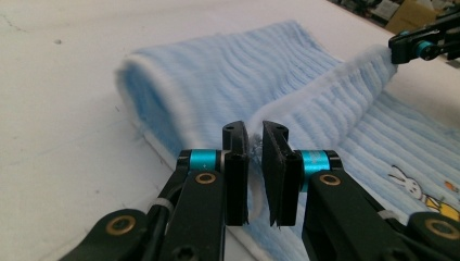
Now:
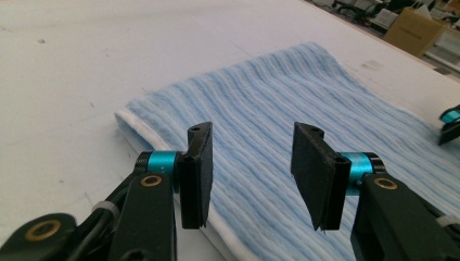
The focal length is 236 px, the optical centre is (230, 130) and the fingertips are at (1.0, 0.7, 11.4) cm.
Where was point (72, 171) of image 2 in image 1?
[106, 180]
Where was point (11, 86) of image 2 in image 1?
[35, 91]
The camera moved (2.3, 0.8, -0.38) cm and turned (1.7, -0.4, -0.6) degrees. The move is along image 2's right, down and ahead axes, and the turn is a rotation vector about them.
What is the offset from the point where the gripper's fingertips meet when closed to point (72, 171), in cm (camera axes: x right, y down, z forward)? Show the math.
Same point in image 1: (106, 180)
Lens distortion: small
With the camera's turn undone = (106, 180) rotated by (-1.7, 0.4, 0.6) degrees = (107, 186)
Disparity in x = 107 − 72 = 35 px
Pixels from centre = 107 − 230 = -123 px
Depth = (focal length × move right − pixels from centre × move ahead) / disparity = (236 × 2.3 − (-123) × (-0.38)) / 35 = (542.8 − 46.74) / 35 = 496.06 / 35 = 14.2 cm
Right of the camera = (x − centre x) × depth / focal length = (72 − 230) × 14.2 / 236 = -9.5 cm
Down from the camera = (y − centre y) × depth / focal length = (171 − 130) × 14.2 / 236 = 2.5 cm
From the fingertips = (right, down, depth) − fingertips = (-9.5, 2.5, 14.2) − (1.0, 0.7, 11.4) = (-10.5, 1.8, 2.8) cm
Between the fingers? no
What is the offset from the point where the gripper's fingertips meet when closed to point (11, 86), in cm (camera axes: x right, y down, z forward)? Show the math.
Same point in image 1: (35, 91)
Lens distortion: small
With the camera's turn undone = (35, 91) rotated by (-1.7, 0.4, 0.6) degrees = (39, 96)
Disparity in x = 39 − 11 = 28 px
Pixels from centre = 39 − 230 = -191 px
Depth = (focal length × move right − pixels from centre × move ahead) / disparity = (236 × 2.3 − (-191) × (-0.38)) / 28 = (542.8 − 72.58) / 28 = 470.22 / 28 = 16.8 cm
Right of the camera = (x − centre x) × depth / focal length = (11 − 230) × 16.8 / 236 = -15.6 cm
Down from the camera = (y − centre y) × depth / focal length = (86 − 130) × 16.8 / 236 = -3.1 cm
From the fingertips = (right, down, depth) − fingertips = (-15.6, -3.1, 16.8) − (1.0, 0.7, 11.4) = (-16.6, -3.8, 5.4) cm
Between the fingers? no
